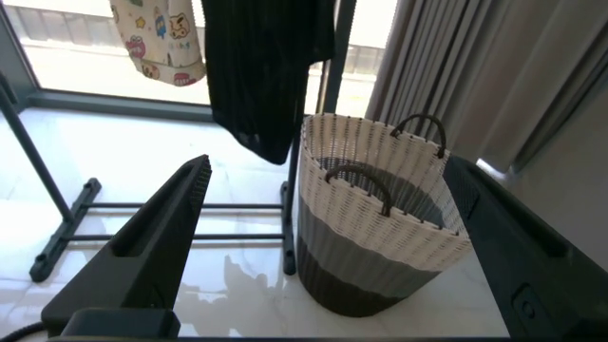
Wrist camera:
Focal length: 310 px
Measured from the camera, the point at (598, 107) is 118.5 cm away.
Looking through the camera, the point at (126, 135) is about 142.3 cm away.
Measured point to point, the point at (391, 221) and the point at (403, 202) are 32.7 cm apart.
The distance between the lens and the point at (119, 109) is 149.6 cm.
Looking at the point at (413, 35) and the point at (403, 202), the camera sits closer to the point at (403, 202).
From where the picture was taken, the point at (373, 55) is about 139.6 cm away.
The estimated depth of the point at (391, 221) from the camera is 60.1 cm.
